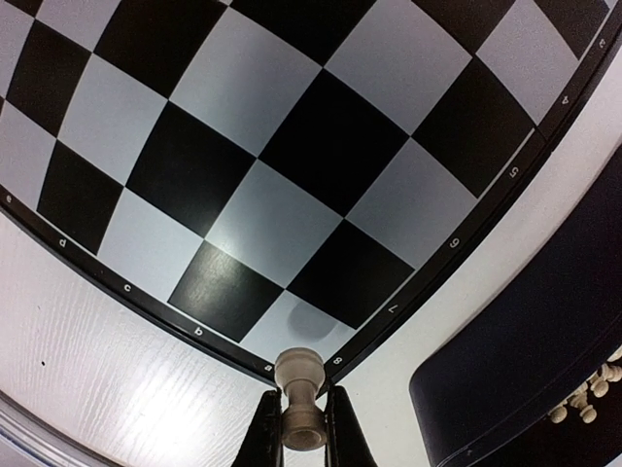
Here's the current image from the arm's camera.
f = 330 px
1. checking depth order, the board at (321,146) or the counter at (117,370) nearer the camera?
The board.
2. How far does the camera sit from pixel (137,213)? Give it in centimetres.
10.0 cm.
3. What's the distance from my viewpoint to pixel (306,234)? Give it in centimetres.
10.3 cm.
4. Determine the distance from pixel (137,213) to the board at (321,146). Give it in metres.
0.062 m.
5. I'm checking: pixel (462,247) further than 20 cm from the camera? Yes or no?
No.
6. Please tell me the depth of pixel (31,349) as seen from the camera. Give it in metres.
0.153 m.
